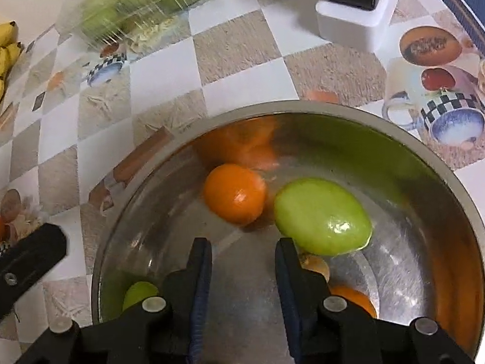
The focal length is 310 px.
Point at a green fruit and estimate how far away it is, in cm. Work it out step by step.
Pixel: (317, 214)
Edge pixels: (282, 187), (361, 248)
Apparent size = sqrt((361 - 282)^2 + (248 - 187)^2) = 100 px
Real size: about 5.1 cm
Depth = focal length * real size / apparent size = 310 * 5.1 / 100 = 15.8 cm
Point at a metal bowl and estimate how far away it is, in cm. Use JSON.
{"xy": [425, 261], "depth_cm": 14.4}
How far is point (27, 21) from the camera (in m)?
0.359
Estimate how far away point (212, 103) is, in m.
0.226
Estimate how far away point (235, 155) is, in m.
0.189
